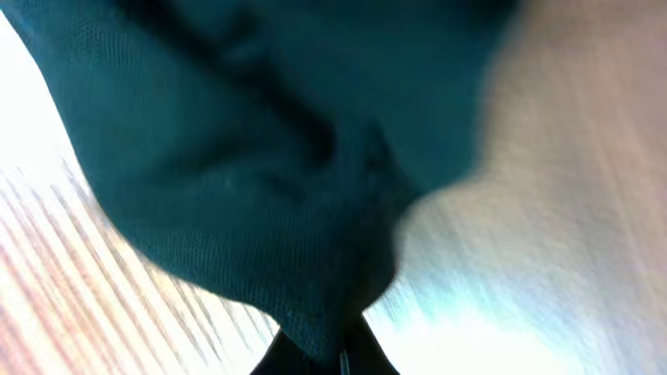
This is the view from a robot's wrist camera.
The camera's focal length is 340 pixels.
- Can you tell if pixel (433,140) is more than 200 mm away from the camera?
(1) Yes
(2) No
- (2)
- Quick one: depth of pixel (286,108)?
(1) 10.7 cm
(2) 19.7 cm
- (1)
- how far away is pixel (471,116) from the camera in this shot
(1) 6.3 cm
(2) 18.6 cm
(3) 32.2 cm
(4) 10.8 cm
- (4)
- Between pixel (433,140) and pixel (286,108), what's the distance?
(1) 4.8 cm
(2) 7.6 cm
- (1)
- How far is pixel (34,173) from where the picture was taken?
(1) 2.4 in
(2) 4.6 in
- (2)
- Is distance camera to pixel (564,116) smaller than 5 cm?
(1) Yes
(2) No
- (2)
